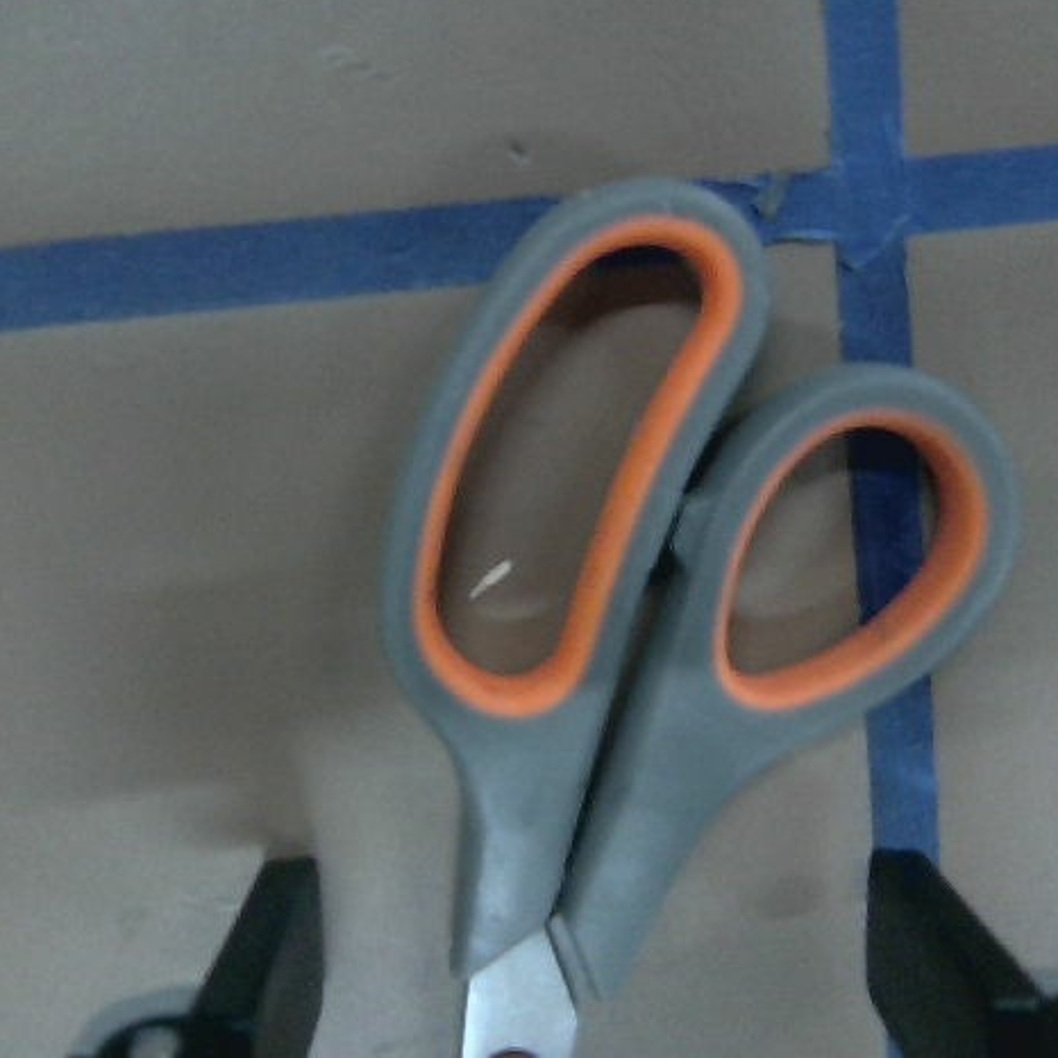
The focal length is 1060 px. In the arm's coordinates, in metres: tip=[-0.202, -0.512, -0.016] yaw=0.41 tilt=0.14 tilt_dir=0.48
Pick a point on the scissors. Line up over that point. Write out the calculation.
Scissors: pixel (643, 761)
Spot straight below the gripper: (586, 893)
Gap right in the picture ≈ 0.004 m
Gap up in the picture ≈ 0.025 m
Picture right, in the arm's axes = (cos(yaw), sin(yaw)) = (cos(0.41), sin(0.41)) = (0.917, 0.399)
Picture up, in the arm's axes = (-sin(yaw), cos(yaw)) = (-0.399, 0.917)
Move = gap right × picture right + gap up × picture up = 0.004 × (0.917, 0.399) + 0.025 × (-0.399, 0.917) = (-0.006, 0.025) m
Target = tip + move = (-0.202, -0.512) + (-0.006, 0.025) = (-0.208, -0.487) m
Length of the move = √((-0.006)² + 0.025²) = 0.026 m
Lined up to begin with (within 0.02 m)? 0.026 ≥ 0.02, so no
